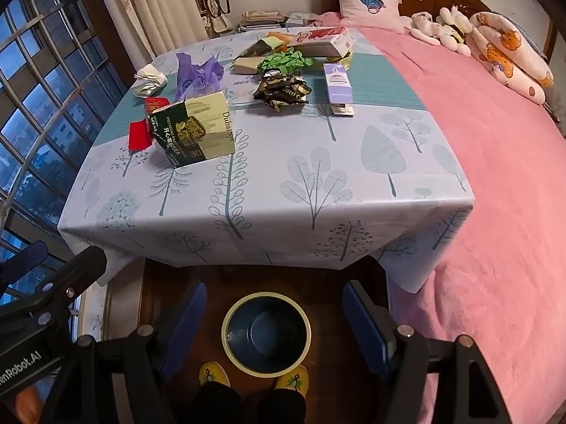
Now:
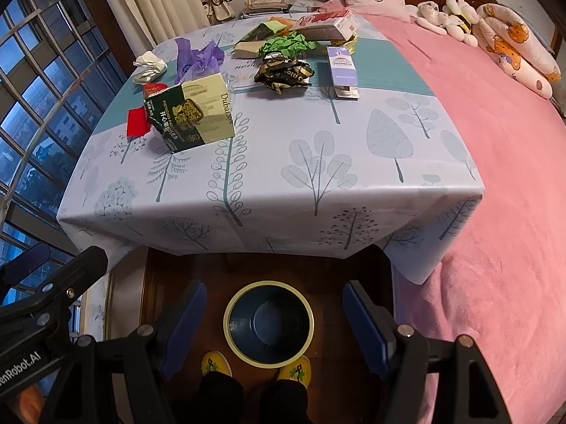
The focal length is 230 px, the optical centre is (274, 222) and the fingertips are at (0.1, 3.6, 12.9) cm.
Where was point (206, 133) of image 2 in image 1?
[208, 150]
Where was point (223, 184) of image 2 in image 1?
[225, 199]
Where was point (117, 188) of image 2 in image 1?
[120, 200]
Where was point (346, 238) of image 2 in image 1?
[341, 250]
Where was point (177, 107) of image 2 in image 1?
[180, 124]
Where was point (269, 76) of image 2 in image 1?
[268, 94]
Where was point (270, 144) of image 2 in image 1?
[270, 160]
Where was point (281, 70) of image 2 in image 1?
[280, 88]
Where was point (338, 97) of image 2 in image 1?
[334, 114]
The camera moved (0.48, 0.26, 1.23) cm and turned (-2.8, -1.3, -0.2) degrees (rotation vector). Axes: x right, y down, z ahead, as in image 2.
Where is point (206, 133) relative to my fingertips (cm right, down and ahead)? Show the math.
In image 1: (208, 150)
Lens distortion: small
Corrected for the turn = (208, 150) rotated by (2.8, 1.3, 0.2) degrees = (213, 138)
Shift in x = 213 - 206 = 7 px, too small to triangulate
Estimated depth ≈ 24.6 cm
Right of the camera ≈ -7.9 cm
Down from the camera ≈ -10.3 cm
Offset = (right, down, depth) - fingertips = (-7.9, -10.3, 24.6) - (0.1, 3.6, 12.9) = (-8.0, -13.9, 11.7) cm
Would closing now pinch that exact spot? no
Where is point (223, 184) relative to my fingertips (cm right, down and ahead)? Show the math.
In image 1: (225, 199)
Lens distortion: small
Corrected for the turn = (225, 199) rotated by (2.8, 1.3, 0.2) degrees = (230, 188)
Shift in x = 230 - 223 = 7 px, too small to triangulate
Estimated depth ≈ 23.2 cm
Right of the camera ≈ -5.3 cm
Down from the camera ≈ -3.9 cm
Offset = (right, down, depth) - fingertips = (-5.3, -3.9, 23.2) - (0.1, 3.6, 12.9) = (-5.4, -7.5, 10.3) cm
Would closing now pinch that exact spot? no
